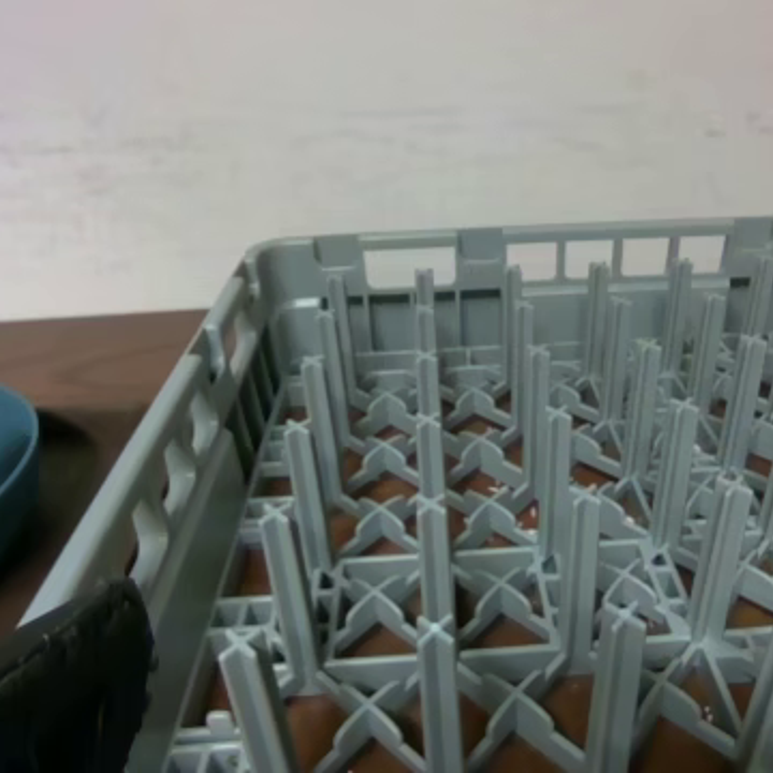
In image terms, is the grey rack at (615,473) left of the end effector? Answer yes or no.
No
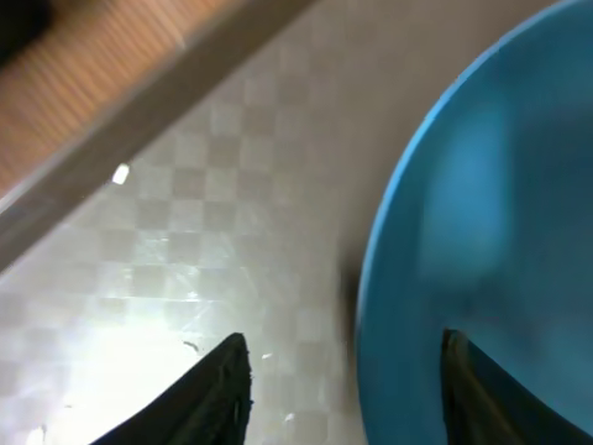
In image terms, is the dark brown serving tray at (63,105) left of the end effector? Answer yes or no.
Yes
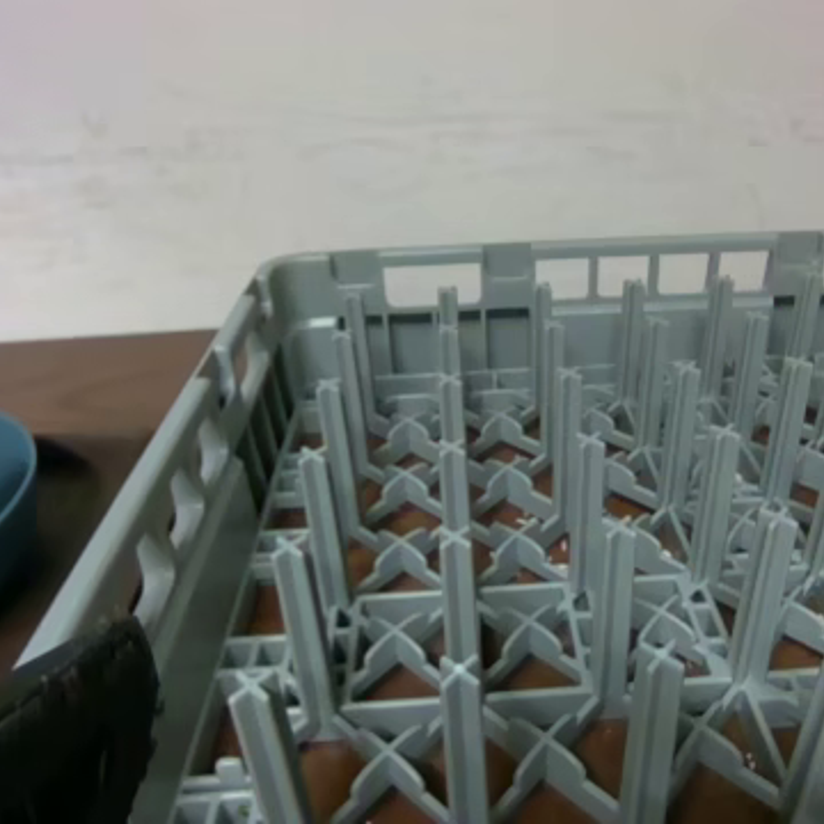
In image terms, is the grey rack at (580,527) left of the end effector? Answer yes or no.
No
